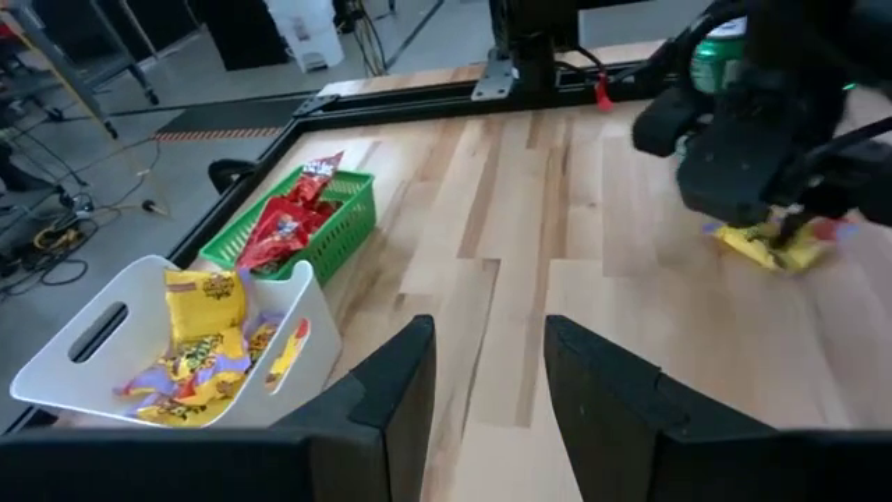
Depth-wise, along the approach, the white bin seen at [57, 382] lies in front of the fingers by 0.18 m.
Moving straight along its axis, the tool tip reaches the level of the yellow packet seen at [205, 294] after 0.23 m.
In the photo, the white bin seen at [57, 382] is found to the left of the gripper.
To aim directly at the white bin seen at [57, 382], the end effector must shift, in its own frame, down.
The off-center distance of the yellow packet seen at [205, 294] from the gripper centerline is 0.21 m to the left.
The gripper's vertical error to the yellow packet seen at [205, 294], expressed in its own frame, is 0.10 m down.
